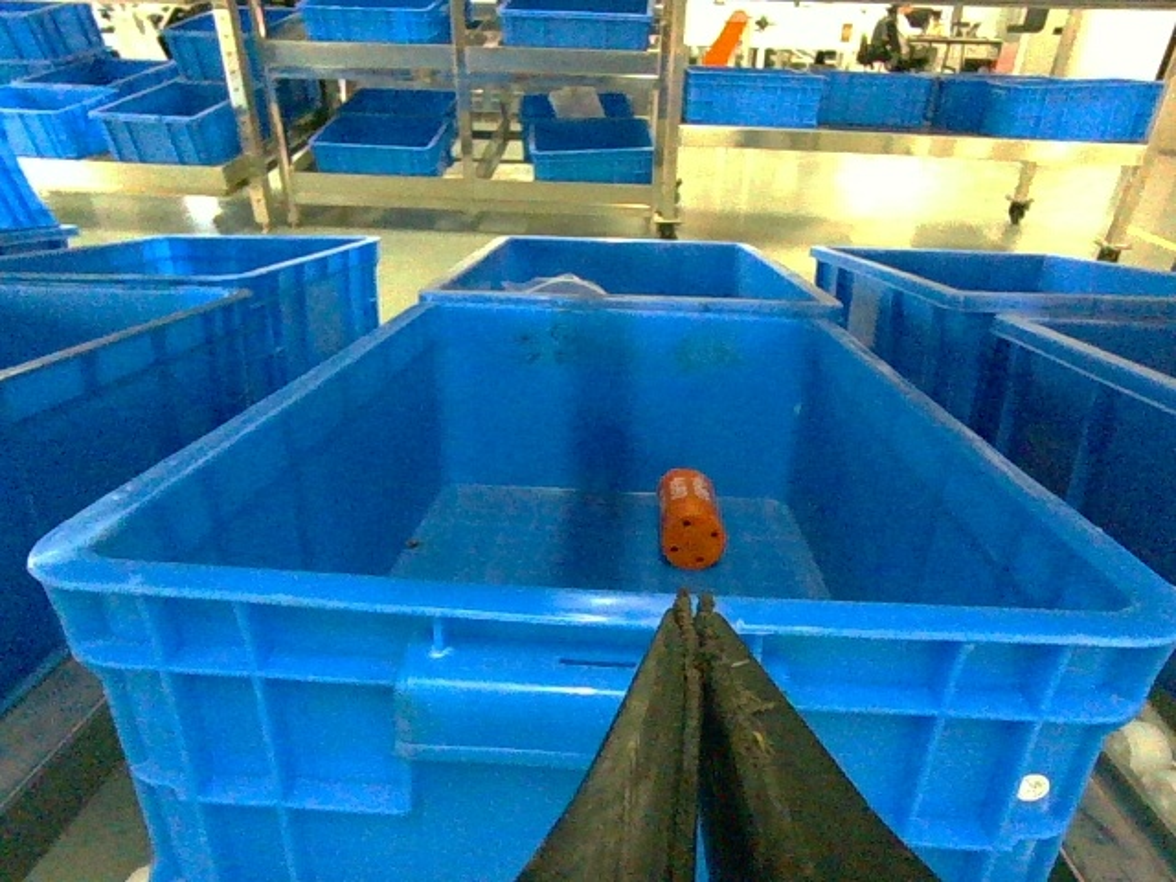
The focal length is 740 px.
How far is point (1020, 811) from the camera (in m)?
0.219
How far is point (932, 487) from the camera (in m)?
0.340
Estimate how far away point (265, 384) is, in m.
0.665
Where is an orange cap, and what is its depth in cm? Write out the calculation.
Location: (691, 531)
Endpoints: (689, 470), (695, 569)
Size in the image = √((695 - 689)² + (569 - 470)²) = 99 px
Physical size ≈ 7.3 cm
Depth = focal length × physical size / size in the image = 740 × 7.3 / 99 = 54.6 cm
